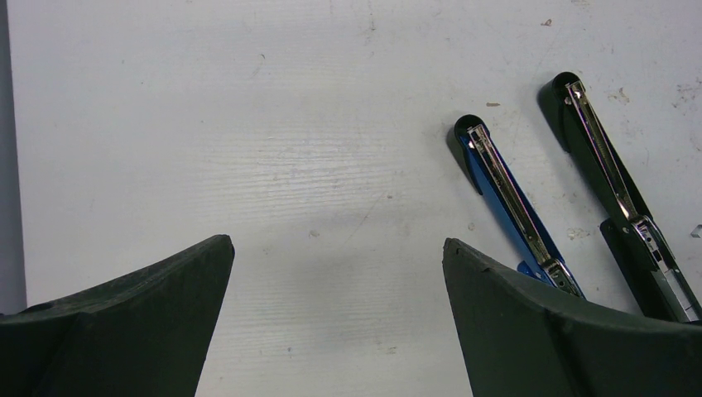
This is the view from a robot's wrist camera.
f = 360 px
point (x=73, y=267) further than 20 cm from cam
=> Yes.
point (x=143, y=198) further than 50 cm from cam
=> No.
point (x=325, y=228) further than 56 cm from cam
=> No.
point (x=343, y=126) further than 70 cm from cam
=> No.
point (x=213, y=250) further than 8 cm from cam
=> Yes.
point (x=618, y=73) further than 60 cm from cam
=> No.
